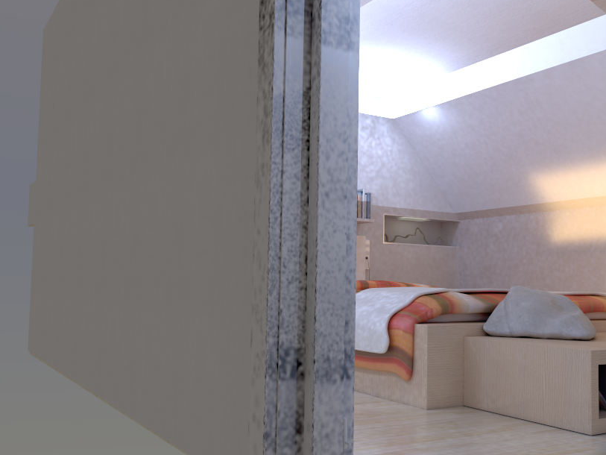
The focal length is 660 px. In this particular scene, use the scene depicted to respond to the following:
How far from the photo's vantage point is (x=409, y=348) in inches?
114

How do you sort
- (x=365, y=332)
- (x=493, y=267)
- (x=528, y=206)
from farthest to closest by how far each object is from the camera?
(x=493, y=267) → (x=528, y=206) → (x=365, y=332)

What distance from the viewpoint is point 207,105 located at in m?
2.07

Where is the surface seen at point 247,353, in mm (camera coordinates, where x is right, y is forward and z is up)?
(-144, 1725, -329)

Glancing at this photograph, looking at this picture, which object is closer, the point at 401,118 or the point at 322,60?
the point at 322,60

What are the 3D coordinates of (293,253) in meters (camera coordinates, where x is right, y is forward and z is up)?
(-0.02, 1.31, -0.05)

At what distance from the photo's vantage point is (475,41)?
5.02 m

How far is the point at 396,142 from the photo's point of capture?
22.0 feet

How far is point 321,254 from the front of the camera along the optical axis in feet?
4.27

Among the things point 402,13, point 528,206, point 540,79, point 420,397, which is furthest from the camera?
point 528,206

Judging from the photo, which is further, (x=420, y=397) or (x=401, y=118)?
(x=401, y=118)

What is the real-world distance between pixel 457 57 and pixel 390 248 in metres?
2.01

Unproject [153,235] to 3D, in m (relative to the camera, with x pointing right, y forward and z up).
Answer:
(-0.56, 2.46, -0.03)

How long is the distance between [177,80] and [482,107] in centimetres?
403

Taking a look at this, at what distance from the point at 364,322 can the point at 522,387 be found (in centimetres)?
78

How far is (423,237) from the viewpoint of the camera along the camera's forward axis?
7.19 metres

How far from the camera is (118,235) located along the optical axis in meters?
2.87

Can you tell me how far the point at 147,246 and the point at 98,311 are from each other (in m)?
0.76

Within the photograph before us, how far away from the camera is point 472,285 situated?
685cm

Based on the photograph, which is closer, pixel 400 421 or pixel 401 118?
pixel 400 421

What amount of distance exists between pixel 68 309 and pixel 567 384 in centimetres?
260

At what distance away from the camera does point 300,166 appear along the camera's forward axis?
1327 mm

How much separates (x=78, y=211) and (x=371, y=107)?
12.1 ft
